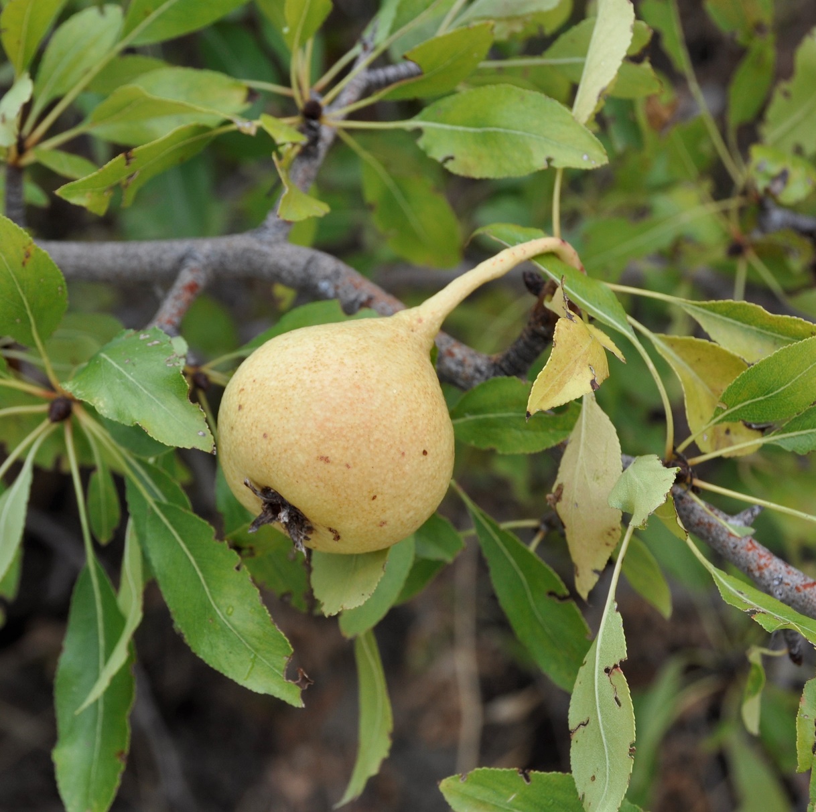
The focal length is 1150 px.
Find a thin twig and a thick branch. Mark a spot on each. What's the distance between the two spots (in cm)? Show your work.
Thin twig: pixel (182, 294), depth ≈ 16.7 cm
Thick branch: pixel (268, 266), depth ≈ 17.4 cm
Offset across the image ≈ 1.3 cm
Depth offset = 17.4 - 16.7 = 0.7 cm
Distance = sqrt(offset across the image^2 + depth offset^2) = sqrt(1.3^2 + 0.7^2) = 1.5 cm
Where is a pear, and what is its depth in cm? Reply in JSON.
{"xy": [348, 423], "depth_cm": 12.7}
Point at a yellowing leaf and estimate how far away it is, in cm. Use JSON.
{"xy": [590, 494], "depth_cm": 13.9}
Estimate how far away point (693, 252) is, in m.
0.23
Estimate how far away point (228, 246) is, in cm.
17.5
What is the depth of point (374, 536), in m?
0.13
